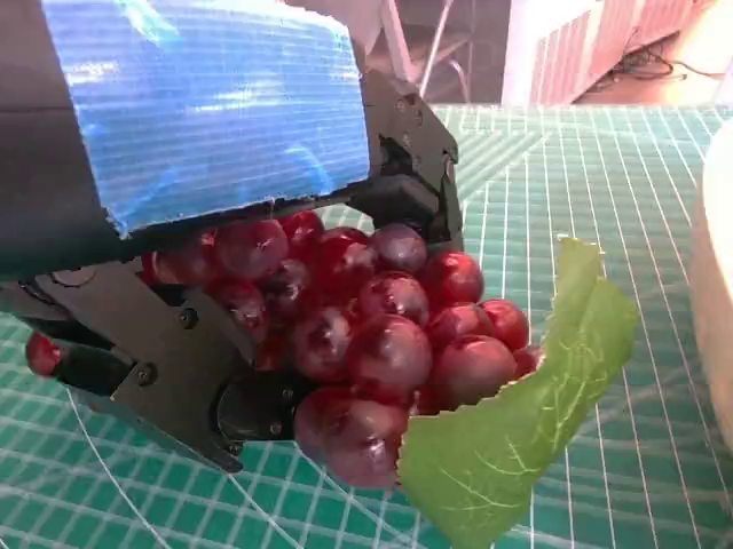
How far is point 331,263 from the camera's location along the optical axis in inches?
4.74

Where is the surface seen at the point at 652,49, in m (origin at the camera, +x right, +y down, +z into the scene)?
(1.791, -1.422, 2.771)

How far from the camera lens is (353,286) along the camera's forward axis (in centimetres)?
11.9

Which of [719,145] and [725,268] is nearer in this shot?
[725,268]

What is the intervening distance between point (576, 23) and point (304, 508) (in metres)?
2.227

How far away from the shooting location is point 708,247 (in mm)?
107

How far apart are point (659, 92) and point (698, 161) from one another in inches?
103.92

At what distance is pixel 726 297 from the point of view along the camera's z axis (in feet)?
0.308

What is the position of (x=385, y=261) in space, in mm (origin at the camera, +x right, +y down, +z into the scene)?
(6, -4, 123)

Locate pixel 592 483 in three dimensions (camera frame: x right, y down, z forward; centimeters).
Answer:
(6.1, 5.5, 12.0)

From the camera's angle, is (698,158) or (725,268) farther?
(698,158)

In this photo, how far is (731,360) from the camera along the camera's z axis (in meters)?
0.092

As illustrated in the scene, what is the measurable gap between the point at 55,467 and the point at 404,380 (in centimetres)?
11.9

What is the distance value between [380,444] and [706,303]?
0.279 ft

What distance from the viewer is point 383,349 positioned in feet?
0.330

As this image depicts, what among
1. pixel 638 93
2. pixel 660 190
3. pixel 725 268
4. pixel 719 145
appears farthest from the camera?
pixel 638 93

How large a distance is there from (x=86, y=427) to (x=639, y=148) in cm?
29.6

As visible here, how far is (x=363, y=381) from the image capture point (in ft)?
0.336

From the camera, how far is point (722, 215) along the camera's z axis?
0.367ft

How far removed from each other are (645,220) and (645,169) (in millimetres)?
49

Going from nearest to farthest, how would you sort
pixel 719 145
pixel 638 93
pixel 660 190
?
pixel 719 145
pixel 660 190
pixel 638 93

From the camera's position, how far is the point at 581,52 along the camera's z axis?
1.989 m

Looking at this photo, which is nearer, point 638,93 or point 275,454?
point 275,454
